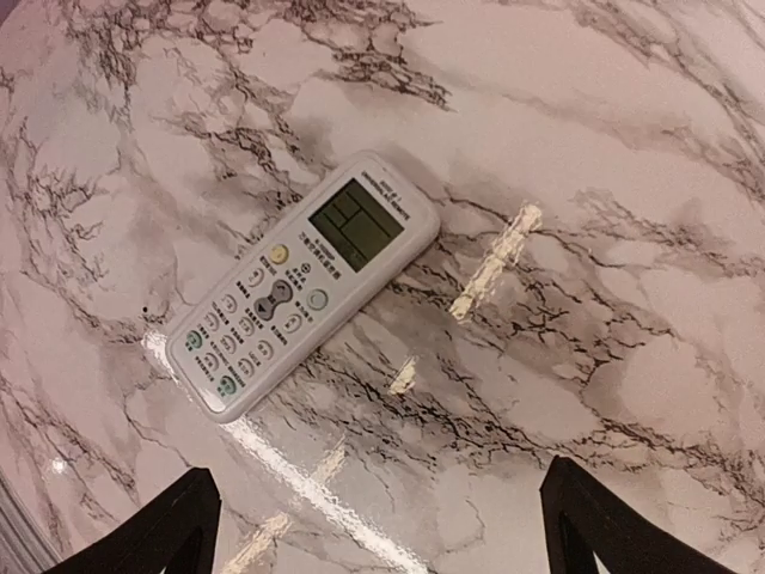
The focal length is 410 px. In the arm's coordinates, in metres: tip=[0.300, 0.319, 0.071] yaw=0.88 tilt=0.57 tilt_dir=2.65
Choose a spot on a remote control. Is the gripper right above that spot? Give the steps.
Remote control: pixel (349, 238)
Where the gripper would land: (401, 420)
Gap right in the image ≈ -0.018 m
Gap up in the image ≈ 0.076 m
Image right, in the arm's axes = (cos(yaw), sin(yaw)) = (cos(0.88), sin(0.88)) = (0.637, 0.771)
Image up, in the arm's axes = (-sin(yaw), cos(yaw)) = (-0.771, 0.637)
Move = gap right * image right + gap up * image up = -0.018 * (0.637, 0.771) + 0.076 * (-0.771, 0.637) = (-0.070, 0.035) m
Target = tip + move = (0.300, 0.319) + (-0.070, 0.035) = (0.230, 0.354) m
Distance to move = sqrt((-0.070)^2 + 0.035^2) = 0.078 m
Lined up (within 0.02 m)? 0.078 >= 0.02, so no
